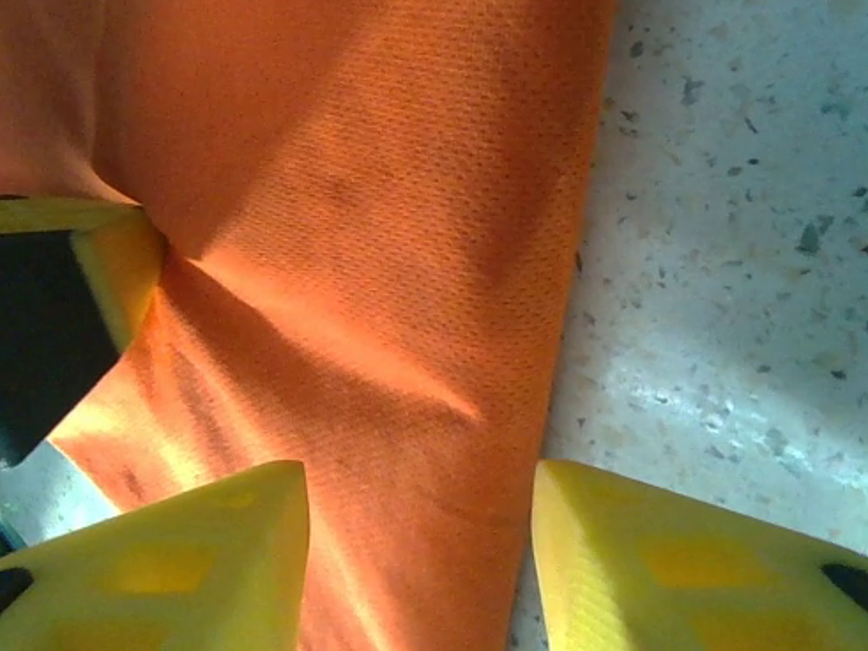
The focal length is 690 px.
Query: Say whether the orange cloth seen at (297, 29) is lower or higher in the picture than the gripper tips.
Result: The orange cloth seen at (297, 29) is higher in the picture.
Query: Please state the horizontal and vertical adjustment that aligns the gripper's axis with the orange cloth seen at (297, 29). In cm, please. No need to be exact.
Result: Move the gripper 2 centimetres to the left and 5 centimetres up.
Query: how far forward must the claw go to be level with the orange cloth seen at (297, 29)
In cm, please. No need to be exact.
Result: 7 centimetres.
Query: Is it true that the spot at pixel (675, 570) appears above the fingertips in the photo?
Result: No.
